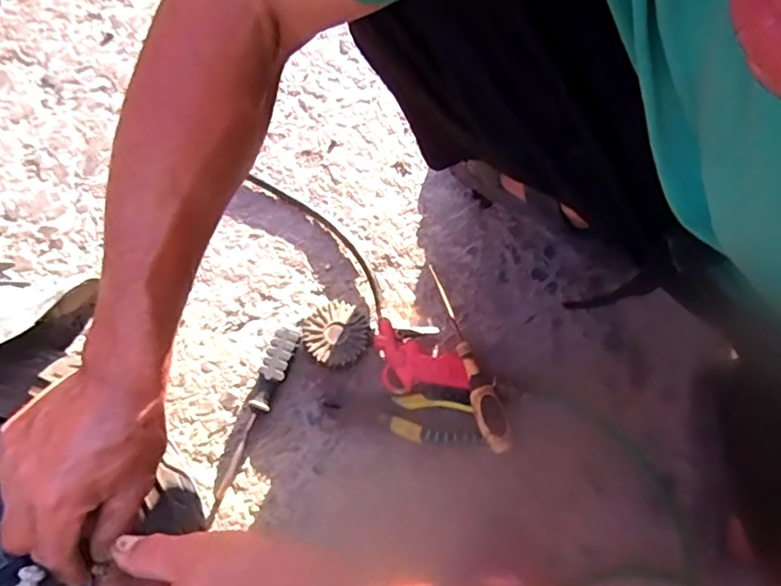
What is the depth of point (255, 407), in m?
0.581
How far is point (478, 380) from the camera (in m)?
0.601
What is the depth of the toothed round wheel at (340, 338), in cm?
62.4
